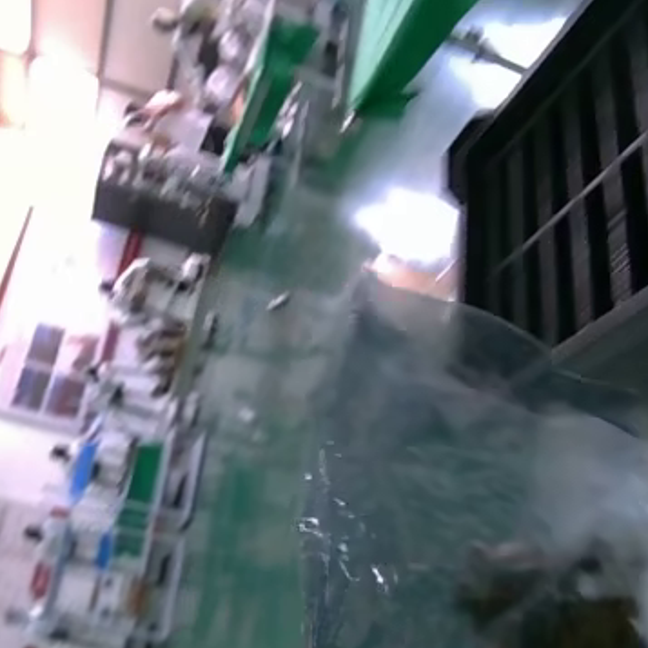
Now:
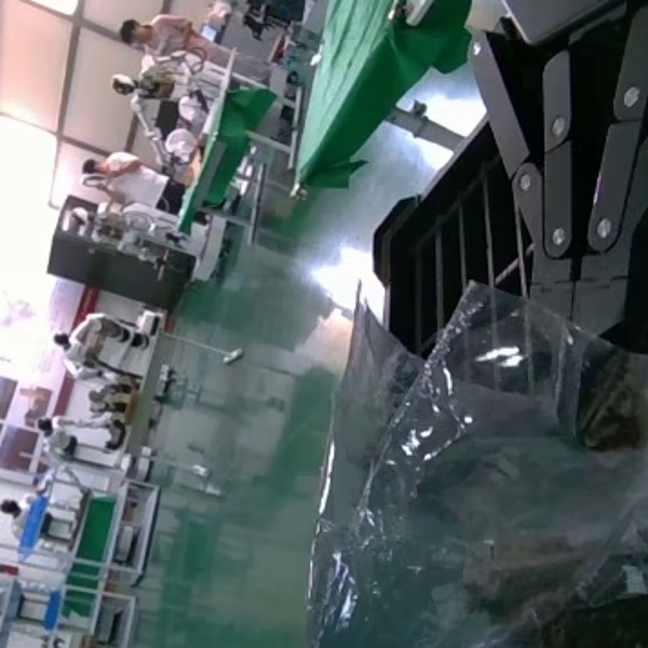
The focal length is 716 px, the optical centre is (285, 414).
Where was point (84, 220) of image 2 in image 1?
[127, 165]
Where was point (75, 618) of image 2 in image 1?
[126, 559]
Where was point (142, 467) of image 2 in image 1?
[188, 413]
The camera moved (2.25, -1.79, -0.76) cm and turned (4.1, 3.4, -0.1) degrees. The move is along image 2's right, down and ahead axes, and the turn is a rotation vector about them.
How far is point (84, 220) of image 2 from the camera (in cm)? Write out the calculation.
In image 1: (127, 165)
Lens distortion: small
Without the rotation = (127, 165) rotated by (-4.1, -3.4, 0.1) degrees = (86, 218)
Disparity in x = 86 - 84 = 2 px, too small to triangulate
Depth ~ 738.0 cm
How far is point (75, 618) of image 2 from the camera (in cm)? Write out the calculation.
In image 1: (126, 559)
Lens distortion: small
Without the rotation = (126, 559) rotated by (-4.1, -3.4, 0.1) degrees = (77, 616)
Disparity in x = 77 - 75 = 2 px, too small to triangulate
Depth ~ 592.4 cm
